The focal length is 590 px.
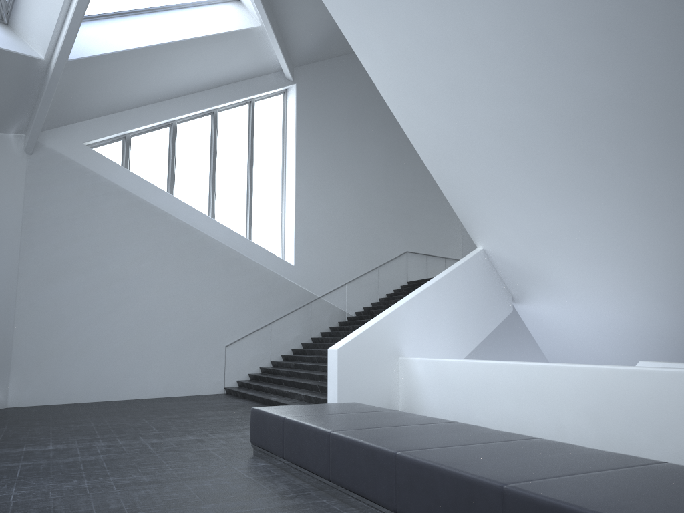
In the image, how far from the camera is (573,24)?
7.46m

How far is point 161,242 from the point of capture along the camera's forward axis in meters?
15.3

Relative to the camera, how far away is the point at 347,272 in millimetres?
19586

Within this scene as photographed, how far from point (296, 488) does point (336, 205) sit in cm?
1451

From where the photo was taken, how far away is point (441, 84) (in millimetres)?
10487

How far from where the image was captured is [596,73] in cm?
783

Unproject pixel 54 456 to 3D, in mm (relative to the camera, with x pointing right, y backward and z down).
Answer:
(-3493, -7195, 2430)

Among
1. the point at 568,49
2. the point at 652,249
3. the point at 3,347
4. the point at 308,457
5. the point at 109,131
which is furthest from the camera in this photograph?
the point at 109,131

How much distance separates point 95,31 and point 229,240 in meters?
6.18

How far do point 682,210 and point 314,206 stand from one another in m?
11.8

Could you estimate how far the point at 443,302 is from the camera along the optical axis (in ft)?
42.8

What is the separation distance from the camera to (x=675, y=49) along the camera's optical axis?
675 centimetres

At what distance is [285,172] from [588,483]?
1636 cm

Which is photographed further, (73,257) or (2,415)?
(73,257)

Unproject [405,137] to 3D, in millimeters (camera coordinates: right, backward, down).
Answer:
(2409, -22368, -4477)

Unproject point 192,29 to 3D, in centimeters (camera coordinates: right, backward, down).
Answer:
(-370, -1463, -560)

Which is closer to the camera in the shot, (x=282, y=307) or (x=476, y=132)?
(x=476, y=132)

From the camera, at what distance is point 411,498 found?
4156 mm

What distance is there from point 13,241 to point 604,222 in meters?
12.0

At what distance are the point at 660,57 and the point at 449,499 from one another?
19.3 ft

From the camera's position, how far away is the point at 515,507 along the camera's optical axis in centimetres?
326

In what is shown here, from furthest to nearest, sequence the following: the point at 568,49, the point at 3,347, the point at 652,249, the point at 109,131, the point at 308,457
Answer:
the point at 109,131
the point at 3,347
the point at 652,249
the point at 568,49
the point at 308,457

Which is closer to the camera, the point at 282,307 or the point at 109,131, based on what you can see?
the point at 109,131
